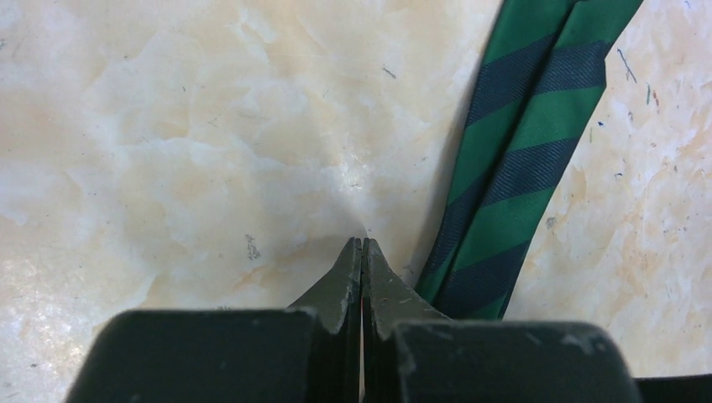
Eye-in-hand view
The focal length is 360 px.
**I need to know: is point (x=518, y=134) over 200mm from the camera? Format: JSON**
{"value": false}

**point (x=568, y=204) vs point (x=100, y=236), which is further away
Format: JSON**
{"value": "point (x=568, y=204)"}

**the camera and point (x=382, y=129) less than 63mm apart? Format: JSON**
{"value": false}

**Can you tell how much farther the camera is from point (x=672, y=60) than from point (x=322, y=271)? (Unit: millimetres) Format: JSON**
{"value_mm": 70}

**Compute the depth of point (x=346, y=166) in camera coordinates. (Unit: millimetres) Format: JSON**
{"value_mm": 150}

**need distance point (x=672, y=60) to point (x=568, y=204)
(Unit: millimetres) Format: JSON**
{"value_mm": 119}

